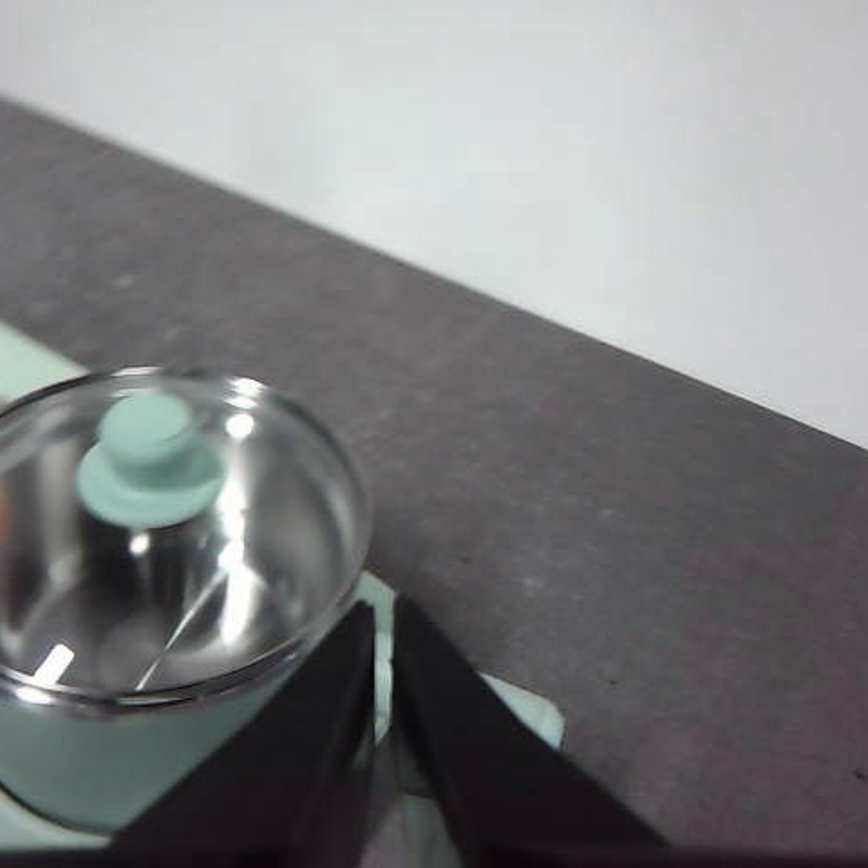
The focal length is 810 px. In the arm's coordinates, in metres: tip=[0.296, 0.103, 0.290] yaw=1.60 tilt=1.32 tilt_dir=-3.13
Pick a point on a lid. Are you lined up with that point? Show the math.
Lid: at (143, 525)
Going straight down, the gripper lands: below the picture
Gap right in the picture ≈ -0.071 m
Gap up in the picture ≈ 0.122 m
Picture right, in the arm's axes = (cos(yaw), sin(yaw)) = (cos(1.60), sin(1.60)) = (-0.029, 1.000)
Picture up, in the arm's axes = (-sin(yaw), cos(yaw)) = (-1.000, -0.029)
Move = gap right × picture right + gap up × picture up = -0.071 × (-0.029, 1.000) + 0.122 × (-1.000, -0.029) = (-0.120, -0.075) m
New position = tip + move = (0.296, 0.103) + (-0.120, -0.075) = (0.176, 0.028) m
Distance to move = √((-0.120)² + (-0.075)²) = 0.142 m
Lined up (within 0.02 m)? 0.142 ≥ 0.02, so no
